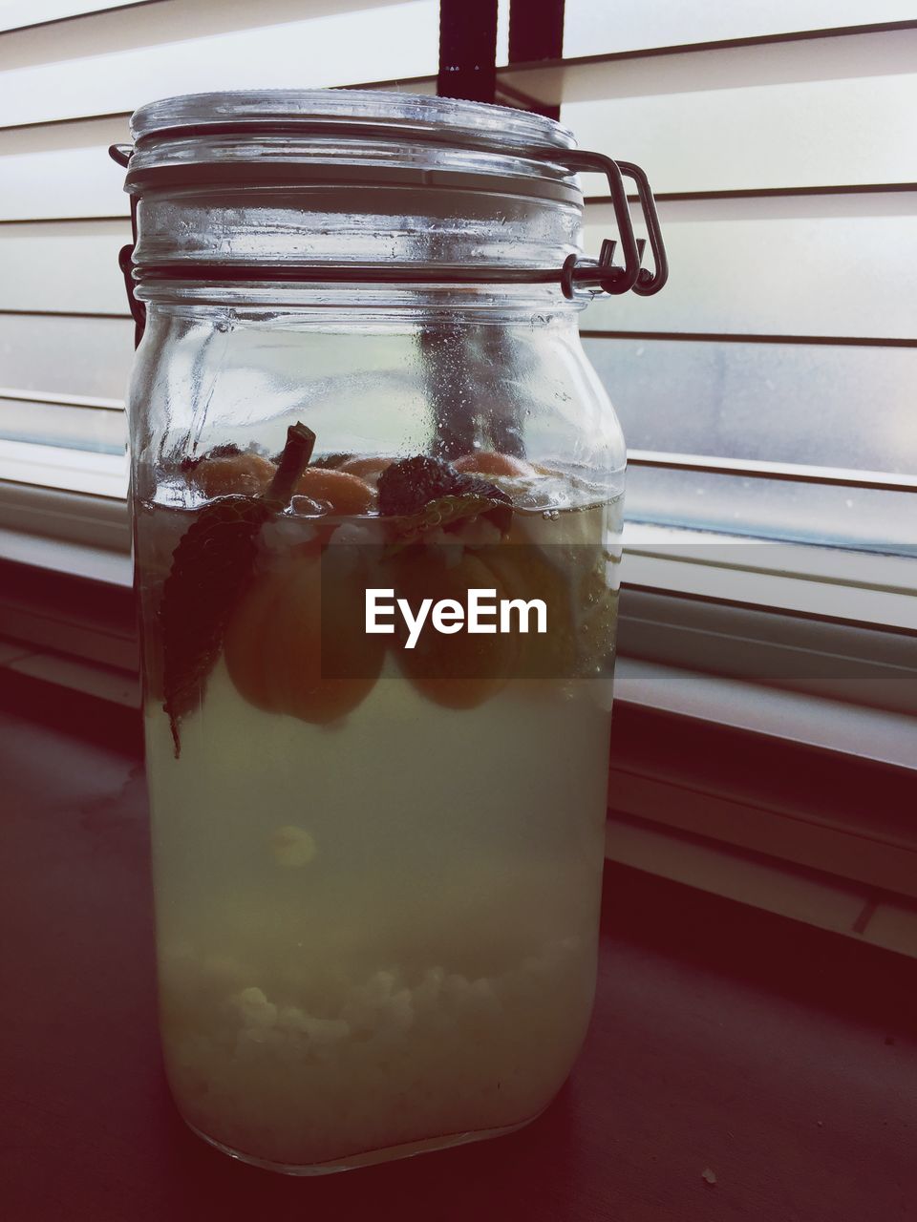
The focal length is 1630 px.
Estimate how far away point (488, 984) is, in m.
0.38
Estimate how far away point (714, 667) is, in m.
0.52
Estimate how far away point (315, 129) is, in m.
0.34
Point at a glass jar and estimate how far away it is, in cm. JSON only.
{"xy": [270, 663], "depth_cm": 35.8}
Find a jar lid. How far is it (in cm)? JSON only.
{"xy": [350, 140], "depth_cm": 34.5}
